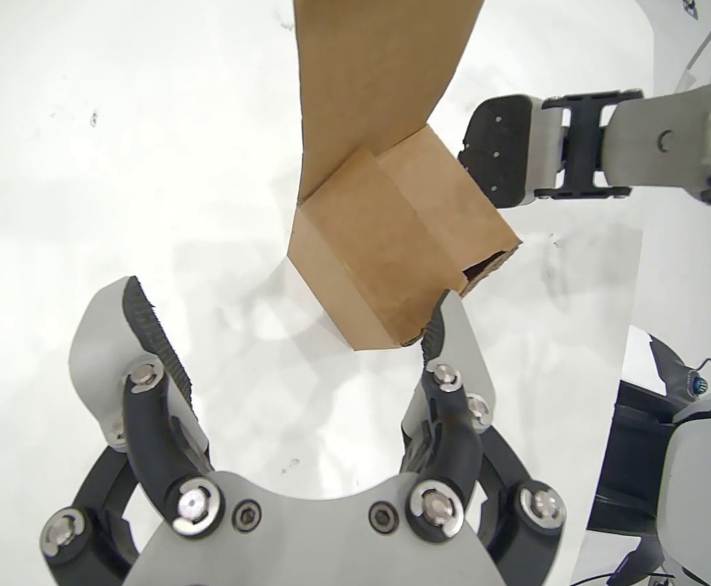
- how far away is the carton @ (393,245) from the camera in this shot
(Unit: cm)
- 13.8 centimeters
- How far into the scene is the surface at (529,542), counting from the camera in cm?
- 7.0 centimeters
- So which is further, the surface at (554,516) or the surface at (33,423)?
- the surface at (33,423)
- Tell which is farther away: the surface at (254,239) or the surface at (540,389).
- the surface at (540,389)
